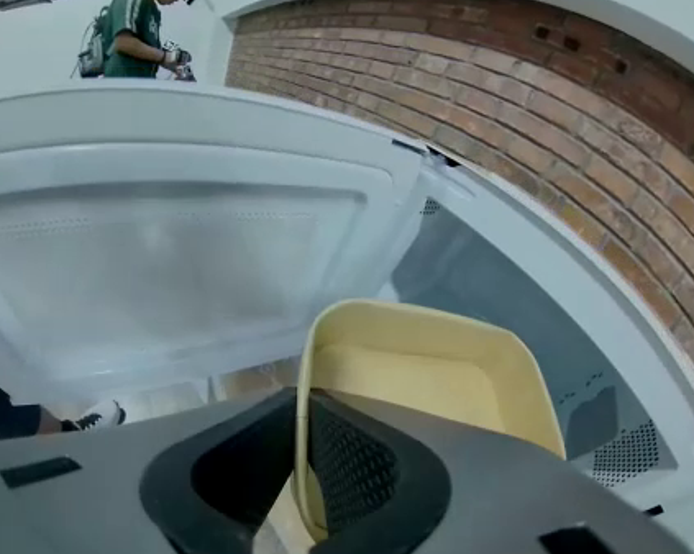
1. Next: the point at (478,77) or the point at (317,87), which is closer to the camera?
the point at (478,77)
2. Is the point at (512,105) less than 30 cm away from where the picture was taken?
no
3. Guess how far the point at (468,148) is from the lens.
58.2 cm
